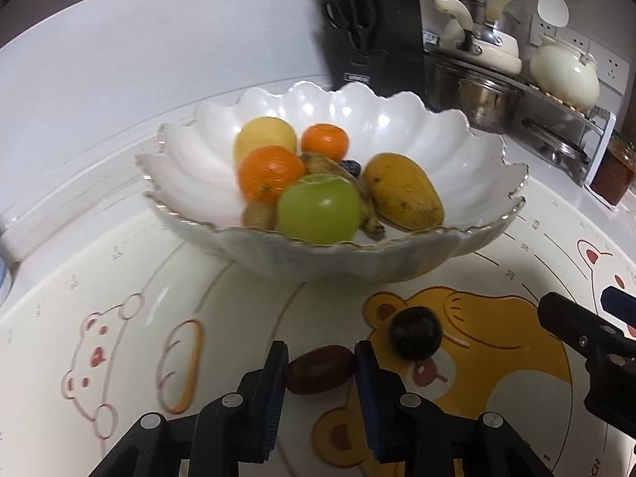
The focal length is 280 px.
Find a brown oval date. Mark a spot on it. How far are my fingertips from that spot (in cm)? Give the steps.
Where the fingertips would meet: pixel (320, 350), depth ≈ 13.1 cm
Brown oval date: pixel (320, 370), depth ≈ 11.0 cm
Ahead = object depth - fingertip depth = 11.0 - 13.1 = -2.1 cm
Right of the fingertips ≈ 0.0 cm
Down from the fingertips ≈ 0.3 cm
Straight-line distance = sqrt(ahead^2 + right^2 + down^2) = sqrt((-2.1)^2 + 0.0^2 + 0.3^2) = 2.1 cm
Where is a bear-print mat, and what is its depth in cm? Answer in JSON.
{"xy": [99, 288], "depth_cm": 16.2}
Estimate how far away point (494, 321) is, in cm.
15.1
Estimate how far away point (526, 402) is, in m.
0.114
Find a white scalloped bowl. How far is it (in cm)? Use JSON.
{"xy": [369, 261], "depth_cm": 10.5}
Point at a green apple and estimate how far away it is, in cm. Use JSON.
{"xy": [320, 213], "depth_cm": 14.2}
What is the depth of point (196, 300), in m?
0.158
